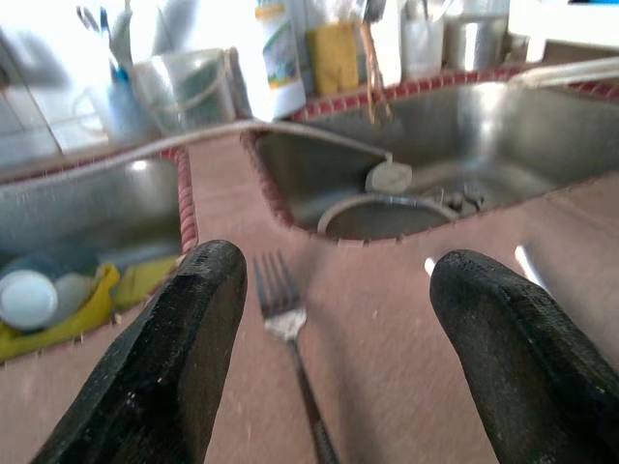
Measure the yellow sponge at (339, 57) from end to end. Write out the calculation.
Actual size ≈ 6.5 cm
Endpoints: (312, 62), (356, 54)
Size in the image = √((356 - 312)² + (62 - 54)²) = 45 px
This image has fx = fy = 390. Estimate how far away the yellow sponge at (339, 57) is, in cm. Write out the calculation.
Depth = focal length · actual size / size in the image = 390 · 6.5 / 45 = 56.3 cm
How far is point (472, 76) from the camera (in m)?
0.58
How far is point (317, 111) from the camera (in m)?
0.54
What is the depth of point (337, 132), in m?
0.56
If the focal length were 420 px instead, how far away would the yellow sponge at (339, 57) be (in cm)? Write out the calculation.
Depth = focal length · actual size / size in the image = 420 · 6.5 / 45 = 60.7 cm
